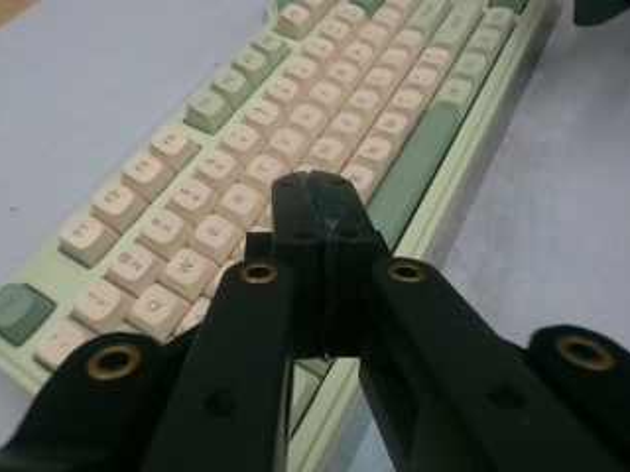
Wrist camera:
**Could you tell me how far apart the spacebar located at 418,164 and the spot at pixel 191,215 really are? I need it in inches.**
4.0 in

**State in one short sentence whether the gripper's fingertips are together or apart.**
The gripper's fingertips are together.

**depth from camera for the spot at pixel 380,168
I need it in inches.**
7.6 in

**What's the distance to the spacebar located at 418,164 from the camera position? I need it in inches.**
7.5 in

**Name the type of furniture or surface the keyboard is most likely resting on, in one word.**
Table

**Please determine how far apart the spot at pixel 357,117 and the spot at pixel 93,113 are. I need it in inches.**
6.9 in

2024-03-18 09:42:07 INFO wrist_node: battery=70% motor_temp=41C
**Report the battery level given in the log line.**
70%

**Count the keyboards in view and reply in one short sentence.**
There is one keyboard.

